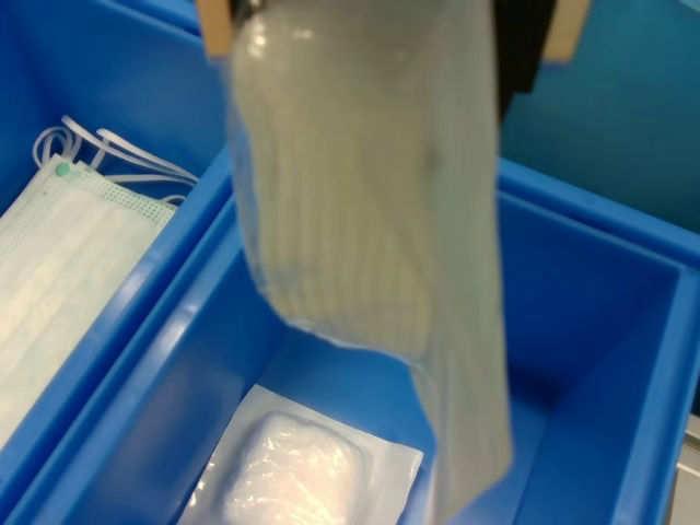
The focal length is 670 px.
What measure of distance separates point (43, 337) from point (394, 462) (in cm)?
16.7

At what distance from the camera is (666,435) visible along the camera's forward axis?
0.649 feet

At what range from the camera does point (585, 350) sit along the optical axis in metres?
0.287

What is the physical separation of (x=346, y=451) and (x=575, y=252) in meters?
0.123

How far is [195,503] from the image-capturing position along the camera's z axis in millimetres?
277

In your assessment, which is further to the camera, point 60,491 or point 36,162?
point 36,162

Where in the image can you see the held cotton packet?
[373,231]

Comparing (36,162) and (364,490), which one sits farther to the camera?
(36,162)

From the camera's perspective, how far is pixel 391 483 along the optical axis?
29.0 centimetres

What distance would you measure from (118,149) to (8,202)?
2.47 inches

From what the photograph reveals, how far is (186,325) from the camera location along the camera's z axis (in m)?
0.214

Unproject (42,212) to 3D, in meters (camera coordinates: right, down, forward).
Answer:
(-0.158, -0.025, 0.346)

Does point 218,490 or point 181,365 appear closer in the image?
point 181,365

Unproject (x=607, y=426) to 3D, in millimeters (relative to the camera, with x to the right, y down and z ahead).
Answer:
(86, 56, 231)

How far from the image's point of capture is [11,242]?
1.099 feet

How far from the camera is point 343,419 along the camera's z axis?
30.8 centimetres

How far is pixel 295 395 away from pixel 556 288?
0.415 ft

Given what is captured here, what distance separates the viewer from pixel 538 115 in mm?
280
